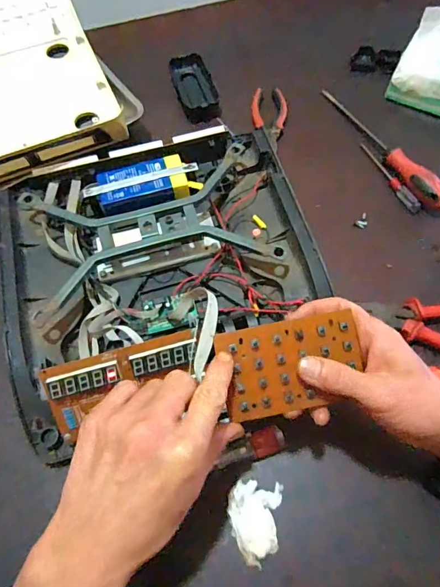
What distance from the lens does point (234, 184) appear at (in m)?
0.53

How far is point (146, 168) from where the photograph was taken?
1.606 feet

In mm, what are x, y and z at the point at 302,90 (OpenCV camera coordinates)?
(121, -297, 616)

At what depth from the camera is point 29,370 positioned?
404 millimetres

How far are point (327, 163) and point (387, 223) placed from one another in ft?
0.37

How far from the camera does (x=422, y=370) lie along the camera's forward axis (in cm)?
30.0

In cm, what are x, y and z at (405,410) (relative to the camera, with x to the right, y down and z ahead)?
(12.8, 8.1, 28.3)

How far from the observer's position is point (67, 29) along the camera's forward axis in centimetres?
61.7

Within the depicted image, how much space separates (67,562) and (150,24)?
709 millimetres

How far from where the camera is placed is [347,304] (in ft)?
1.08

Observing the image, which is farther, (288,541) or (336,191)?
(336,191)

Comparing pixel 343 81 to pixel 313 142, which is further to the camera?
pixel 343 81

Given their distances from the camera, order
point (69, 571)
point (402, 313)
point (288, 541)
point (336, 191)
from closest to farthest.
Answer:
1. point (69, 571)
2. point (288, 541)
3. point (402, 313)
4. point (336, 191)

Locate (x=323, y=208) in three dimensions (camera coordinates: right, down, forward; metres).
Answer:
(0.131, -0.107, 0.527)

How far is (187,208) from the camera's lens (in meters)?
0.46

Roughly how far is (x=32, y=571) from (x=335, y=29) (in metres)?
0.83

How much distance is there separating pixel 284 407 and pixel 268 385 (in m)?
0.02

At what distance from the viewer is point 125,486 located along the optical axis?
0.24 metres

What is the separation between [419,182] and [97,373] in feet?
1.42

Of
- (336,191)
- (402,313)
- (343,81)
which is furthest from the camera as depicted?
(343,81)

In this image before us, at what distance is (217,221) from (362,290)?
185mm

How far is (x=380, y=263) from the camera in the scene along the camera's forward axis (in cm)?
49.5
